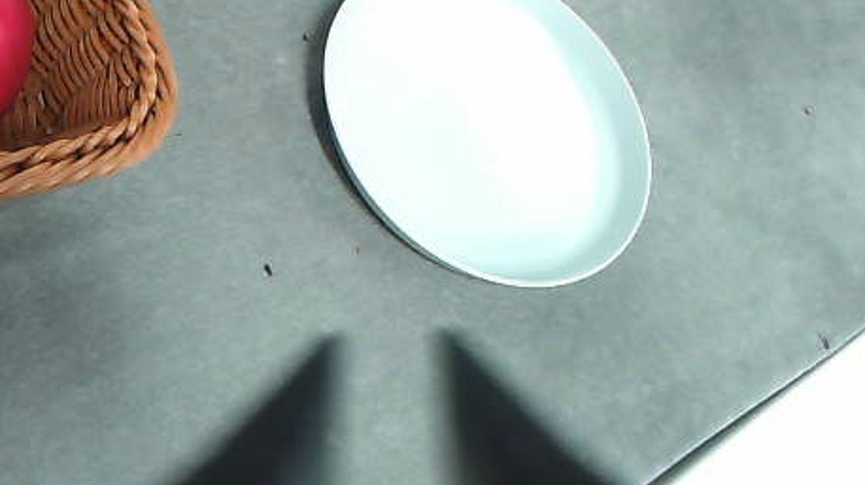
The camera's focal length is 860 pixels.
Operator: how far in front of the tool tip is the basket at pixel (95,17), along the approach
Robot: around 0.215 m
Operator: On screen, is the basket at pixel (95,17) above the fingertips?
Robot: yep
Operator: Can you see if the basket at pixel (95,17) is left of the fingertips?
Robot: yep
